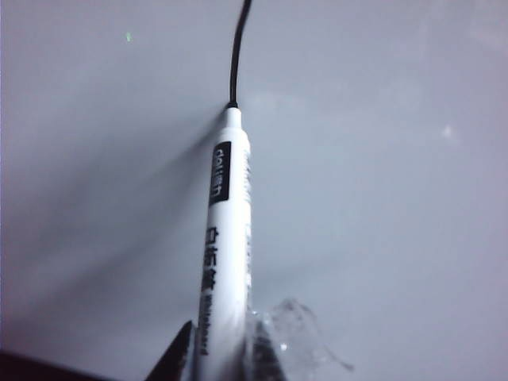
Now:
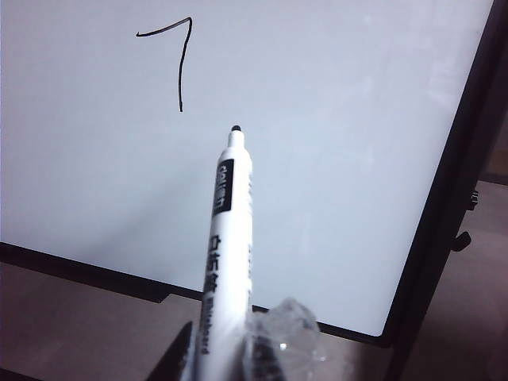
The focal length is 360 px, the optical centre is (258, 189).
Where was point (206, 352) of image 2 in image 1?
on the gripper
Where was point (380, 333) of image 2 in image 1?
out of view
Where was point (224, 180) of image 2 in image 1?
moved
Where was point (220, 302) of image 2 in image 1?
moved
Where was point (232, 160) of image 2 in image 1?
moved
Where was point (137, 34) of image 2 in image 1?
out of view
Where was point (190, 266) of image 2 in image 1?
out of view
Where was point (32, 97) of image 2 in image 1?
out of view
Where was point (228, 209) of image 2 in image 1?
moved
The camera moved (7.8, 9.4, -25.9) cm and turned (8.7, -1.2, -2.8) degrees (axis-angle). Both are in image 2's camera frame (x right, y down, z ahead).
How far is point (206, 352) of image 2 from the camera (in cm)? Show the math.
Same point in image 1: it moves with the camera, so can't triangulate
Depth by eye ≈ 8.6 cm
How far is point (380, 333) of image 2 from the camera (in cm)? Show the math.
Same point in image 1: out of view, so can't triangulate
Depth by eye ≈ 49.1 cm
